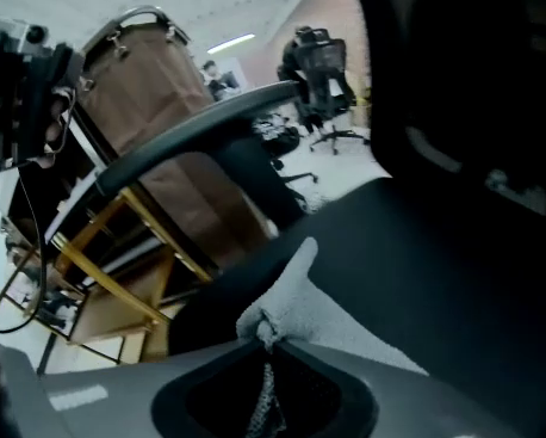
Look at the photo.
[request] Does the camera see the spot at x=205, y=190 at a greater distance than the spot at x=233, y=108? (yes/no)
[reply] yes
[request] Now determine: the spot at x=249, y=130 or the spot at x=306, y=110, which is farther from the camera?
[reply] spot at x=306, y=110
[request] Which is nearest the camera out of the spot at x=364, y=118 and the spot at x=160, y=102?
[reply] spot at x=160, y=102
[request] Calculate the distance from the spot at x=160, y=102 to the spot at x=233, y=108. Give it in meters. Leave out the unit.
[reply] 0.374
